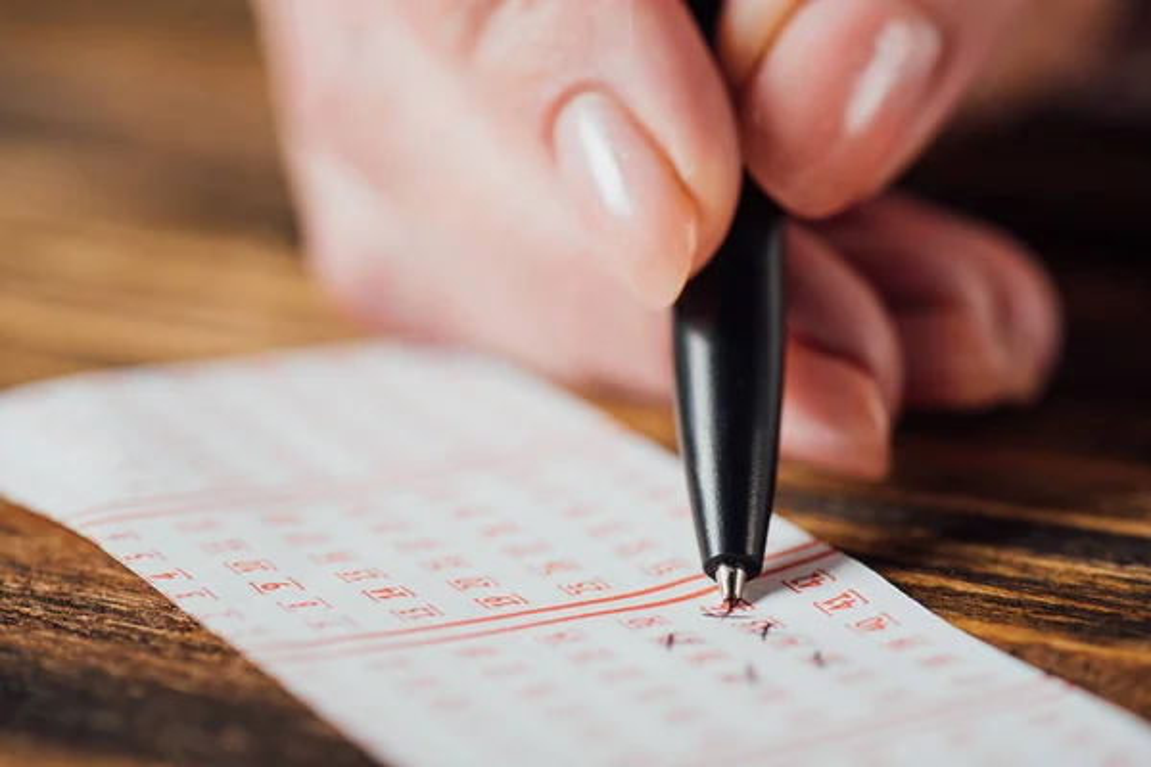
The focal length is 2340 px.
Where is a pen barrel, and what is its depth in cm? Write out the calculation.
Location: (731, 386)
Endpoints: (712, 574), (747, 179)
Apparent span = sqrt((747 - 712)^2 + (574 - 179)^2) = 397 px
Real span: about 3.4 cm
Distance from the camera = focal length * real span / apparent span = 2340 * 3.4 / 397 = 20.0 cm
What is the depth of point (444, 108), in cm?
25.6
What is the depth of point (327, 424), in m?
0.23
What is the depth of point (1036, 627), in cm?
18.3
